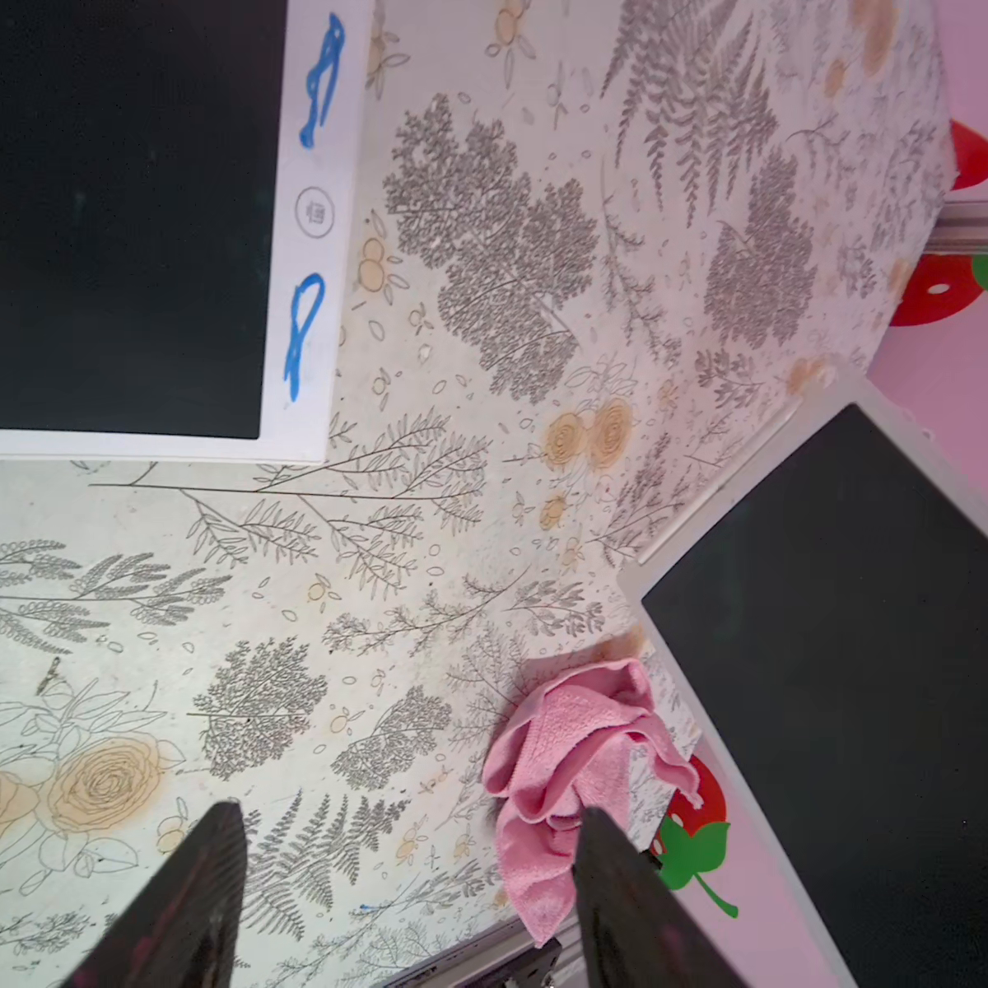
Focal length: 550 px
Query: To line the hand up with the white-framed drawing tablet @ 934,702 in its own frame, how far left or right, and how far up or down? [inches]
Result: 7.8 inches to the right and 2.8 inches down.
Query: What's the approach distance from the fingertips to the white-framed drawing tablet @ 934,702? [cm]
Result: 9.8 centimetres.
